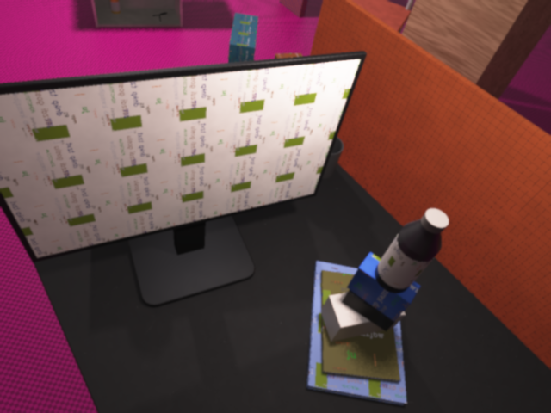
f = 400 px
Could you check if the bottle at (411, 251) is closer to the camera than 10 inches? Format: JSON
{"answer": false}
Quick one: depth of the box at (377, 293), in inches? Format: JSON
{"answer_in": 24.7}
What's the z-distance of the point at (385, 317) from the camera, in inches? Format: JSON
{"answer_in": 25.5}
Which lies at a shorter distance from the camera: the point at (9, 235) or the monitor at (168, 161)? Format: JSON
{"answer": "monitor at (168, 161)"}
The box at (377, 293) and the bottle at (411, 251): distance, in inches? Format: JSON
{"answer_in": 5.1}
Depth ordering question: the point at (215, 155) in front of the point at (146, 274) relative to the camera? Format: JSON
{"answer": true}
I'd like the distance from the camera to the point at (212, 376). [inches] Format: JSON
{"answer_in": 26.2}
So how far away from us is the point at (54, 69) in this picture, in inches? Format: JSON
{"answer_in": 91.7}
